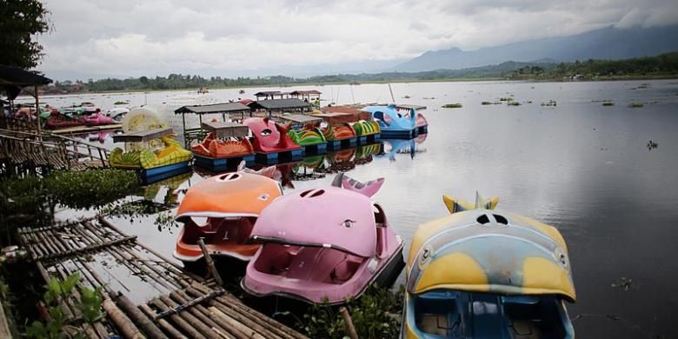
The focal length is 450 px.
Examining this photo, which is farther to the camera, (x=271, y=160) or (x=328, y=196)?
(x=271, y=160)

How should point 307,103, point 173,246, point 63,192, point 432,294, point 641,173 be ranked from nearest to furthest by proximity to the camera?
1. point 432,294
2. point 173,246
3. point 63,192
4. point 641,173
5. point 307,103

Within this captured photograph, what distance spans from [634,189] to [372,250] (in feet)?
42.6

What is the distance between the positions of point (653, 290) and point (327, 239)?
6.61 metres

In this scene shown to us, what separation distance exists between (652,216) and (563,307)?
920 cm

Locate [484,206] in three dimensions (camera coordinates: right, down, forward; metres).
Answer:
(2.52, 0.64, 7.79)

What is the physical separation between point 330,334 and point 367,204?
2395mm

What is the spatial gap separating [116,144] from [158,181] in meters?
13.7

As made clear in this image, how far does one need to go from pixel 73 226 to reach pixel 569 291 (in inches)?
449

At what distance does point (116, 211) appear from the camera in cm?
1430

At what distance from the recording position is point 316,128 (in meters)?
27.6

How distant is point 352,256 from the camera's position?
27.0ft

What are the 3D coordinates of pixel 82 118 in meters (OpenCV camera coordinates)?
(-23.27, -4.61, 40.81)

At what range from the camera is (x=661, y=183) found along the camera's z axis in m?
16.5

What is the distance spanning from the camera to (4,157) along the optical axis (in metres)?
15.3

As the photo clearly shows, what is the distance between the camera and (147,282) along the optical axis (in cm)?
869

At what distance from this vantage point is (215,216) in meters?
8.62

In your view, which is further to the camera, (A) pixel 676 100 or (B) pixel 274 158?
(A) pixel 676 100

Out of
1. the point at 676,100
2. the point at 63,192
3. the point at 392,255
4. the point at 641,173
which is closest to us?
the point at 392,255

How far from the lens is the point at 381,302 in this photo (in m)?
7.23

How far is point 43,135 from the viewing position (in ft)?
56.2

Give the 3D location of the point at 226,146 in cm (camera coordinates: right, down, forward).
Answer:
(-557, -114, 2230)

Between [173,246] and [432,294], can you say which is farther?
[173,246]
